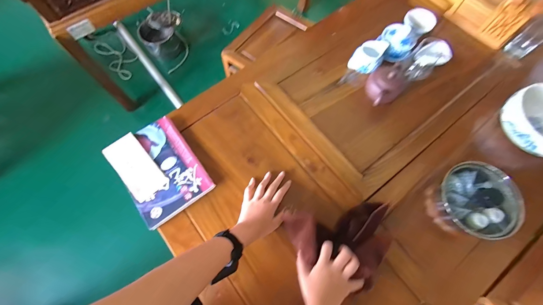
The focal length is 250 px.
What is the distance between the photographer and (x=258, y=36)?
1.191 metres

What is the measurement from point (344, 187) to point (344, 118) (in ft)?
0.618

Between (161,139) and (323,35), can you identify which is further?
(323,35)

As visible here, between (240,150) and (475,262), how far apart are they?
588 mm

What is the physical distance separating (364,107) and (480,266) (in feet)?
1.453

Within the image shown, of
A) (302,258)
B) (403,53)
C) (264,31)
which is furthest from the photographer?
(264,31)

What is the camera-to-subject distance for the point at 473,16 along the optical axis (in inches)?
30.05

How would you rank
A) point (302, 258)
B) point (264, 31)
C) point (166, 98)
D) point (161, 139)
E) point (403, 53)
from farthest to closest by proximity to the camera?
point (166, 98) → point (264, 31) → point (403, 53) → point (161, 139) → point (302, 258)

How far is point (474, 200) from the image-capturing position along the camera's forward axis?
553mm

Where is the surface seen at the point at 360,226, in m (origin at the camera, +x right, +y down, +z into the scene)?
(0.195, 0.163, 0.546)

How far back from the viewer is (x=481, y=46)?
2.593 feet

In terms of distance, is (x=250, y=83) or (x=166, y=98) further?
(x=166, y=98)

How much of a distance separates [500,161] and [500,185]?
0.162 metres

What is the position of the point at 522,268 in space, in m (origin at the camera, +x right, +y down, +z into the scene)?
(0.872, 0.404, 0.865)

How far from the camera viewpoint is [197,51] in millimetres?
1726

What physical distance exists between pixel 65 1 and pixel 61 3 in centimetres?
1.6

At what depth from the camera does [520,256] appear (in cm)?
87.4

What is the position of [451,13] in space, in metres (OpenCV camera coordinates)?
(0.580, -0.448, 0.799)

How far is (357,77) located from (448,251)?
1.594 ft

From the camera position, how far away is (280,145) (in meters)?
0.644

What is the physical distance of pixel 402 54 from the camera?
70.2 cm

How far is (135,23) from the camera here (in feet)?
5.251

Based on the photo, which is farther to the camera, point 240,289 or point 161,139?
point 161,139
